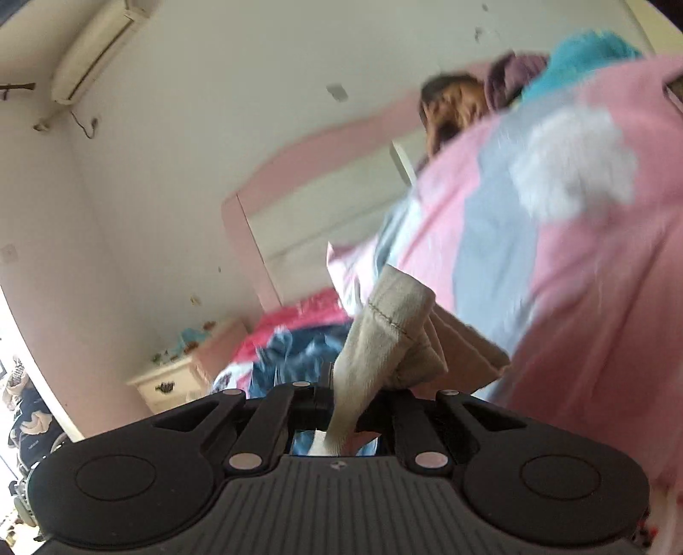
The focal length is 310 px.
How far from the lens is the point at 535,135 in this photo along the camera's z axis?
0.209 m

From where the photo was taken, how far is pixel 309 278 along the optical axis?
1.154 metres

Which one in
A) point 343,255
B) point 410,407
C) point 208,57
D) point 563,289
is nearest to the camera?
point 410,407

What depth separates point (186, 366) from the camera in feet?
3.517

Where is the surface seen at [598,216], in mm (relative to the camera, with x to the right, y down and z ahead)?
(160, -46, 144)

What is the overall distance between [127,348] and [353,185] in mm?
1386

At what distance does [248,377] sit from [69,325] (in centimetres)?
113.0

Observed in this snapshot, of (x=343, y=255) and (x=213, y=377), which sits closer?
(x=343, y=255)

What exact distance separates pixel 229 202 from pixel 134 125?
0.732 m

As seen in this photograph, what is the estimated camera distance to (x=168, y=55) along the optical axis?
1010 mm

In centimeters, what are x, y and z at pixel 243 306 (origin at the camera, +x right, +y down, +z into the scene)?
(-43.7, 7.2, 138.6)

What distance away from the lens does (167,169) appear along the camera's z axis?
1203 mm

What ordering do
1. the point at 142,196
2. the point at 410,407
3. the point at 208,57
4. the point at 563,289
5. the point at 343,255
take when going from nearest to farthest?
the point at 410,407 → the point at 563,289 → the point at 343,255 → the point at 208,57 → the point at 142,196

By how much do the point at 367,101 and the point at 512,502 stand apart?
113.5 cm

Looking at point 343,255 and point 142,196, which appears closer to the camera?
point 343,255

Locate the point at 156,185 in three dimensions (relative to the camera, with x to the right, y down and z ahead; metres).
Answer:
(-0.865, -0.490, 1.245)

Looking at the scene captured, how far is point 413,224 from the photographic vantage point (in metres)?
0.428

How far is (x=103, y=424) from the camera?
1.089 metres

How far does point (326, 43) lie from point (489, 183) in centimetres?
102.6

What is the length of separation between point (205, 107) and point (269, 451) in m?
1.392

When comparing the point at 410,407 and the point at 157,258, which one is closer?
the point at 410,407

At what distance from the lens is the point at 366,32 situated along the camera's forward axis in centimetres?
84.8

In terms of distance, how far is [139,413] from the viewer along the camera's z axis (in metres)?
1.288
